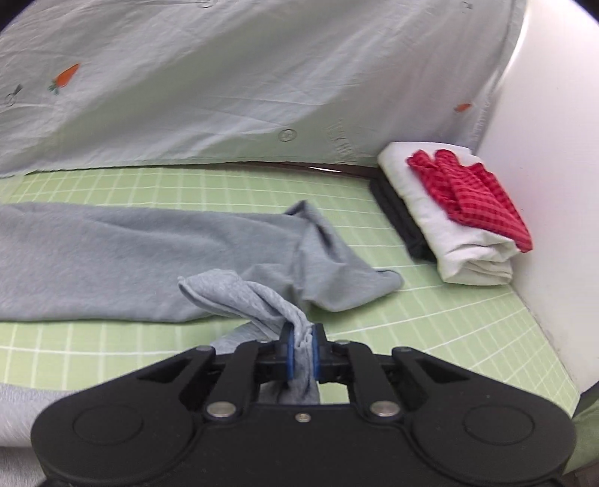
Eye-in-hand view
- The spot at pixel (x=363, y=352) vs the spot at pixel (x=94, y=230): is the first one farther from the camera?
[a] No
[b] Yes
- a
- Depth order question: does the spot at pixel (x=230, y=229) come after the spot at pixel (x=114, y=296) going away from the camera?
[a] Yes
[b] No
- a
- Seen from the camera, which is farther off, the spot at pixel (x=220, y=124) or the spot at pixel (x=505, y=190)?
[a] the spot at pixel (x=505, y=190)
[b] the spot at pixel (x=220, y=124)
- a
